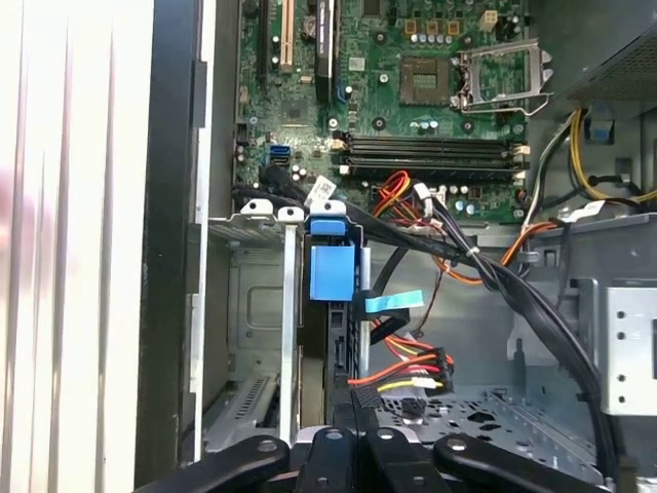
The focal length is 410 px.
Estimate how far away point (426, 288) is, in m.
0.354
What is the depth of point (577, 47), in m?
0.286
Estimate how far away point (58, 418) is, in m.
0.347
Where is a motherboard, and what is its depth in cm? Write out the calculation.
Pixel: (350, 92)
Opposite edges: (237, 105), (522, 111)
Apparent size = √((522 − 237)² + (111 − 105)²) = 285 px
True size ≈ 23.9 cm
Distance = focal length × true size / apparent size = 410 × 23.9 / 285 = 34.4 cm
